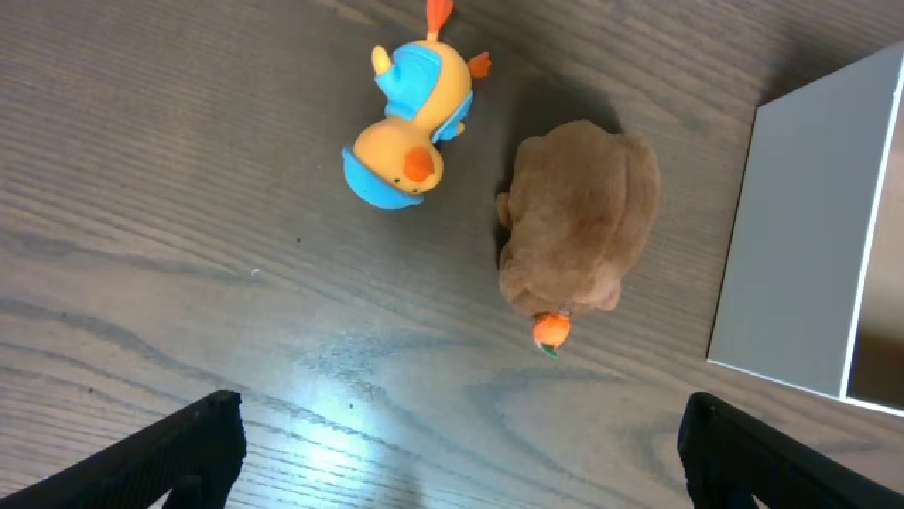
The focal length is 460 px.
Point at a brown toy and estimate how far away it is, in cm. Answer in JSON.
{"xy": [579, 204], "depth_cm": 22.5}
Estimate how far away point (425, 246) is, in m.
0.300
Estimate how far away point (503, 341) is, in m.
0.302
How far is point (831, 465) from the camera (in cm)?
6.4
